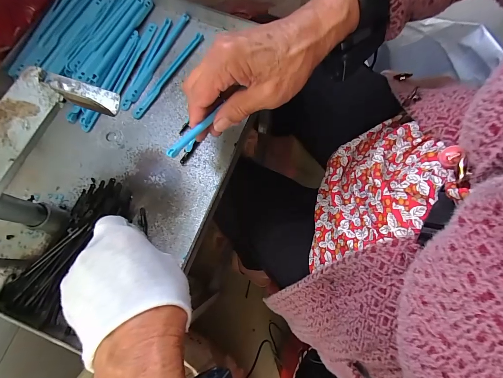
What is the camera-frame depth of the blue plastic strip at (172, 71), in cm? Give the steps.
Opposite edges: (202, 34), (134, 118)
Real span parallel to the image plane ≈ 13.9 cm
Apparent span = sqrt((202 - 134)^2 + (118 - 34)^2) = 108 px
Focal length ≈ 270 px
Depth = focal length * real span / apparent span = 270 * 13.9 / 108 = 34.8 cm
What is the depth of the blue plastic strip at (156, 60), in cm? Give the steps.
Opposite edges: (188, 15), (125, 109)
Real span parallel to the image plane ≈ 15.0 cm
Apparent span = sqrt((188 - 125)^2 + (109 - 15)^2) = 113 px
Depth = focal length * real span / apparent span = 270 * 15.0 / 113 = 35.8 cm
